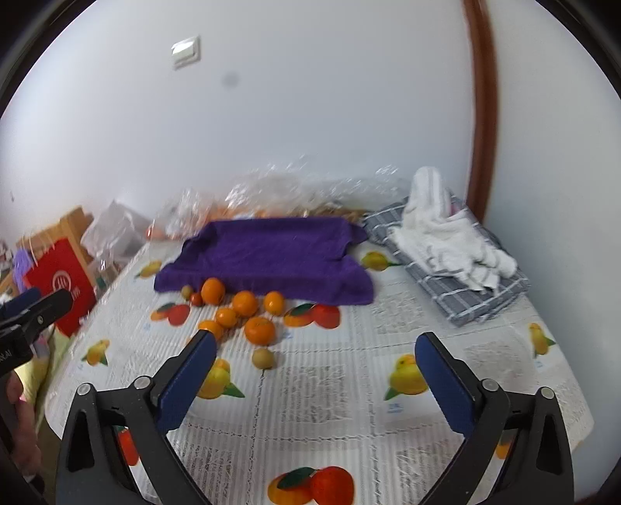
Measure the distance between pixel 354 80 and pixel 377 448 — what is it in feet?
2.257

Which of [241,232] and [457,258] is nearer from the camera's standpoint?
[457,258]

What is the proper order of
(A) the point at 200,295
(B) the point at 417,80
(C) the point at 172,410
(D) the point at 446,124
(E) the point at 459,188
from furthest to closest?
(E) the point at 459,188, (D) the point at 446,124, (B) the point at 417,80, (A) the point at 200,295, (C) the point at 172,410

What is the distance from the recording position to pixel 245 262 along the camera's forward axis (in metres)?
0.450

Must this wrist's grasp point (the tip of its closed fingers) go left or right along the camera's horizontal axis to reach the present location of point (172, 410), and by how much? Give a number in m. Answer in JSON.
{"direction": "left", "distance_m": 0.051}

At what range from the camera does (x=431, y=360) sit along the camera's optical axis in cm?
9.1

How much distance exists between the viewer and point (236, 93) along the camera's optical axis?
1.551 ft

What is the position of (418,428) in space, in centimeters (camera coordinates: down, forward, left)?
(17.3, 19.3, -11.0)

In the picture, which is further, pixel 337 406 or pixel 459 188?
pixel 459 188

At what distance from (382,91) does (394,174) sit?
22.7 centimetres

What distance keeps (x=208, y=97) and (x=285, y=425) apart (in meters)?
0.710

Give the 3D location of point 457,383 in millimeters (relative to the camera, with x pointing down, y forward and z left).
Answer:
(43, 67, -51)

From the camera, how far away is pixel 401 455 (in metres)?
0.173

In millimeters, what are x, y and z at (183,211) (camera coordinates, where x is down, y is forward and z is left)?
(-135, 540, 337)

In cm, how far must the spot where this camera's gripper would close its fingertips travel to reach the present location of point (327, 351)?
18.1

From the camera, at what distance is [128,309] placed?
1.175 feet

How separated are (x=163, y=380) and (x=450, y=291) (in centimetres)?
36.5

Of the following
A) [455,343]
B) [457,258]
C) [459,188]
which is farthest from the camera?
[459,188]

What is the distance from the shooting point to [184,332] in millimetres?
322

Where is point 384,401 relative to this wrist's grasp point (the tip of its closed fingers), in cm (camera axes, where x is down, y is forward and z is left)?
(11.5, 9.8, -7.7)

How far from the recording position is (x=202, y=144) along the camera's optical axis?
0.550 metres

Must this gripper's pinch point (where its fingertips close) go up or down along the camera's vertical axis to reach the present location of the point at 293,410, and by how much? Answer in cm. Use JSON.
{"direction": "down", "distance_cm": 12.3}

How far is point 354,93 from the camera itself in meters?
0.472

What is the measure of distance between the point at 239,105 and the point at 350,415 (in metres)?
0.671

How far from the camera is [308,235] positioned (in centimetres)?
51.8

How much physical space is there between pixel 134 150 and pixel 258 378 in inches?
30.33

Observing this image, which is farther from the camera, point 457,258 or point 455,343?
point 457,258
